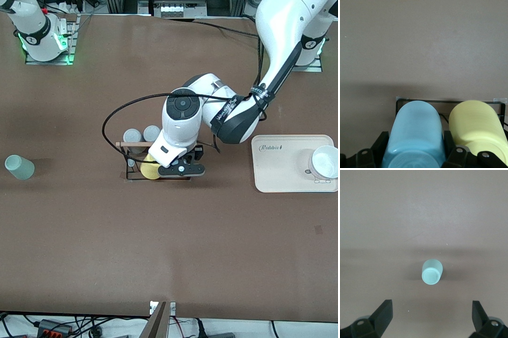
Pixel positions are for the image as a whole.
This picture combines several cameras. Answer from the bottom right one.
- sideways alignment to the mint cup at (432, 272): 18 mm to the left.
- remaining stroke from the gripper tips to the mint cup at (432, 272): 248 mm.
